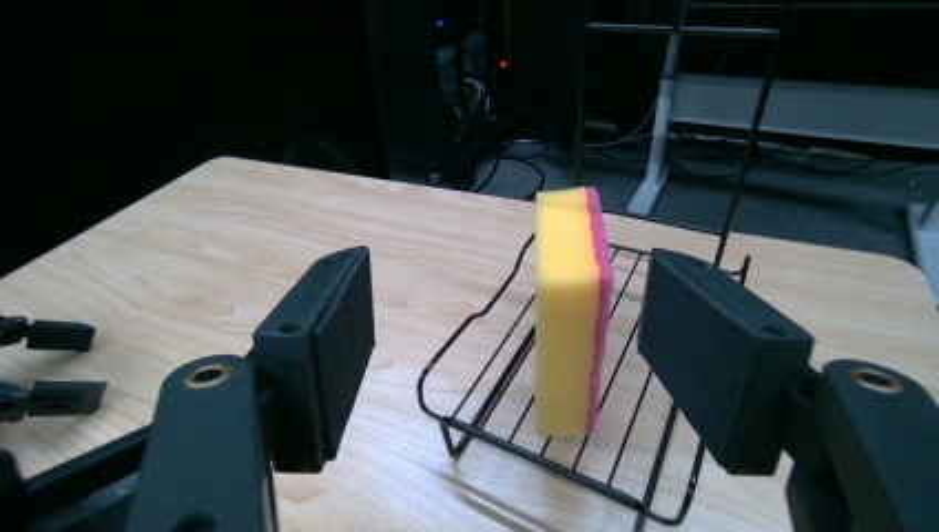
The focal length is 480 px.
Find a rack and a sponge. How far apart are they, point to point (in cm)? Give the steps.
Rack: at (616, 462), depth: about 25.0 cm
Sponge: at (572, 256), depth: about 19.5 cm
Difference across the image: about 11.2 cm
Depth difference = 25.0 - 19.5 = 5.5 cm
Distance = sqrt(difference across the image^2 + depth difference^2) = sqrt(11.2^2 + 5.5^2) = 12.5 cm
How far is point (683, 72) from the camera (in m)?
1.43
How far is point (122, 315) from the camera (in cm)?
43.2
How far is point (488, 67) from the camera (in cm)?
186.8
